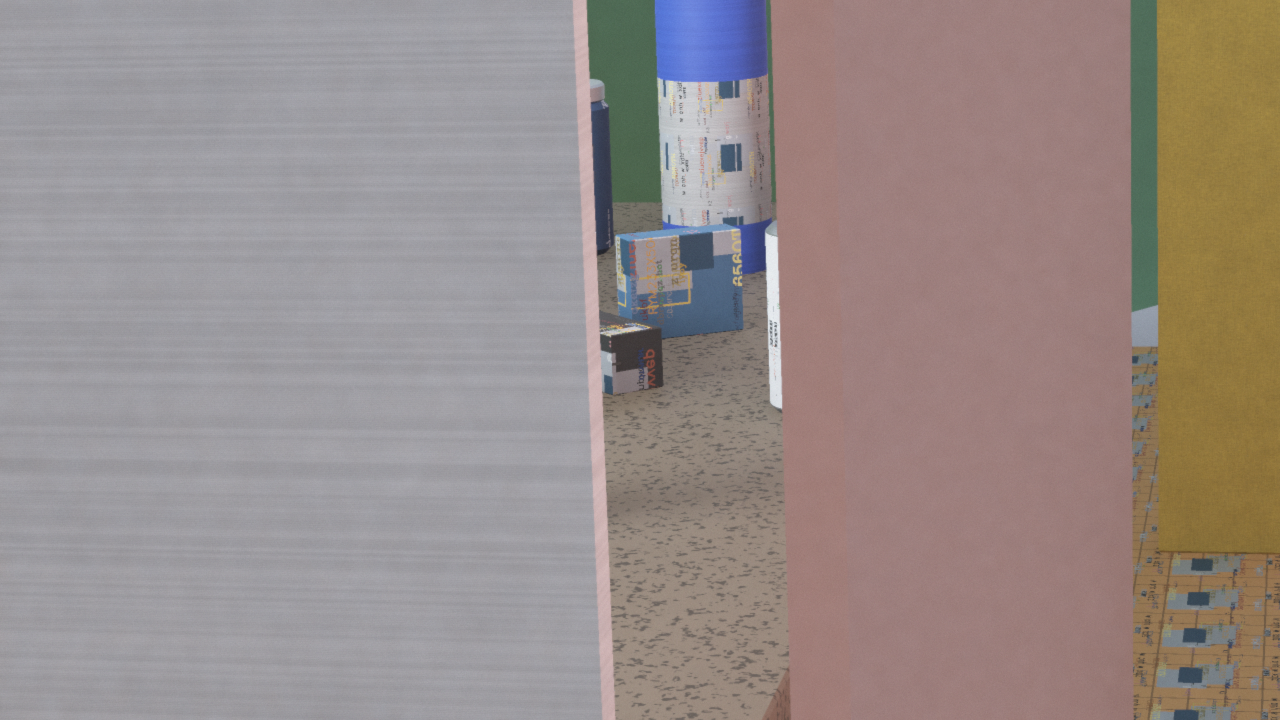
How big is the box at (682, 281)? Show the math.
Real span: about 9.2 cm
Opposite edges: (617, 284), (741, 279)
Span in pixels = sqrt((741 - 617)^2 + (284 - 279)^2) = 124 px
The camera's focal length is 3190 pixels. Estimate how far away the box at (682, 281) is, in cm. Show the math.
Depth = focal length * real span / span in pixels = 3190 * 9.2 / 124 = 236.7 cm
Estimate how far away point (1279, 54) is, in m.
4.93
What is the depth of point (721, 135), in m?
2.51
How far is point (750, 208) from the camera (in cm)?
252.9
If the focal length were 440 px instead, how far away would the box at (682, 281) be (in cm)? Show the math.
Depth = focal length * real span / span in pixels = 440 * 9.2 / 124 = 32.6 cm
